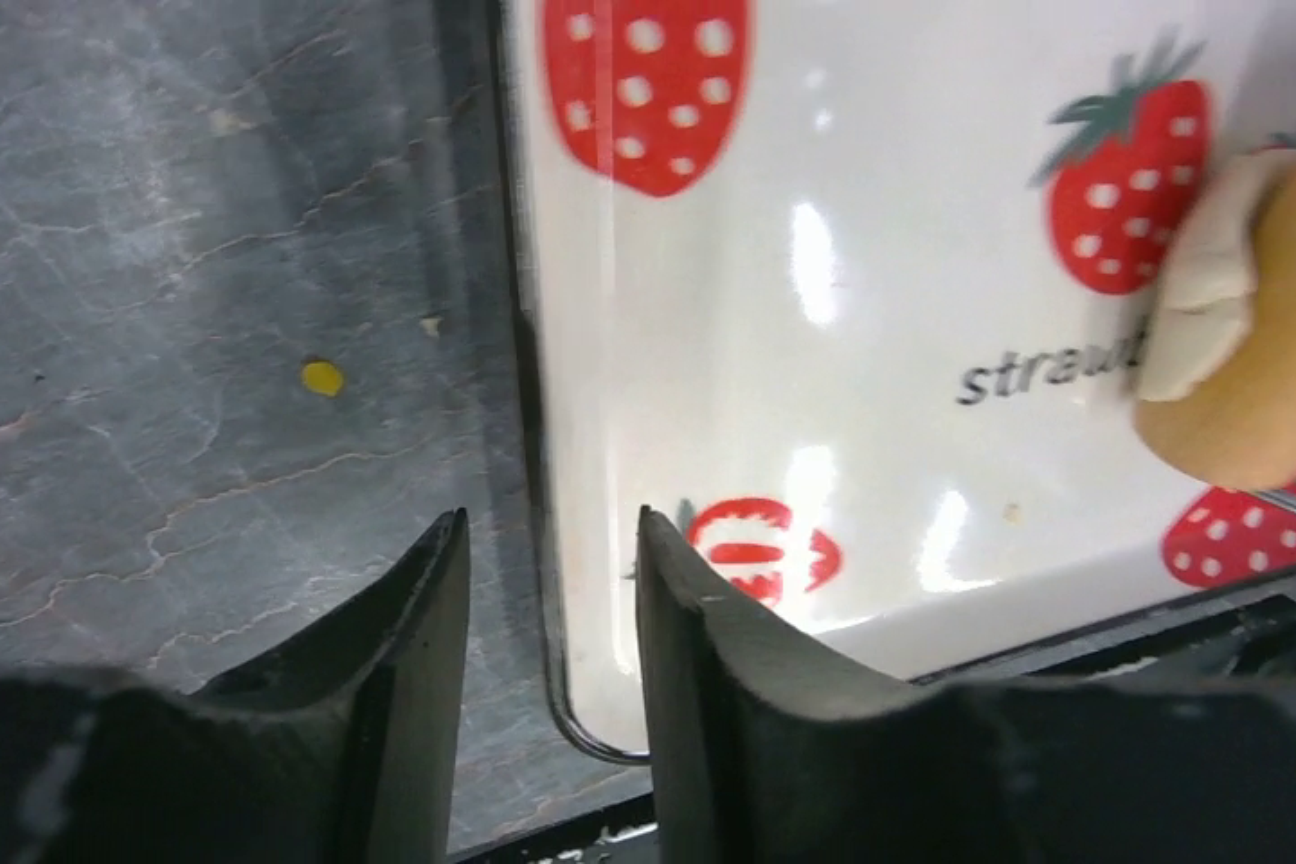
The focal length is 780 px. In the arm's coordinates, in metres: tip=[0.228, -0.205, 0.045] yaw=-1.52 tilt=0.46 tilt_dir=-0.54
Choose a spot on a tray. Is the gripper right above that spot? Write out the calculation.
Tray: at (857, 193)
Going straight down, the gripper lands at: (512, 440)
Gap right in the image ~ 0.078 m
Gap up in the image ~ 0.053 m
Image right, in the arm's axes = (cos(yaw), sin(yaw)) = (cos(-1.52), sin(-1.52)) = (0.051, -0.999)
Image up, in the arm's axes = (-sin(yaw), cos(yaw)) = (0.999, 0.051)
Move = gap right * image right + gap up * image up = 0.078 * (0.051, -0.999) + 0.053 * (0.999, 0.051) = (0.057, -0.075) m
Target = tip + move = (0.228, -0.205) + (0.057, -0.075) = (0.285, -0.280) m
Length of the move = sqrt(0.057**2 + (-0.075)**2) = 0.094 m
Lined up (within 0.02 m)? 0.094 >= 0.02, so no
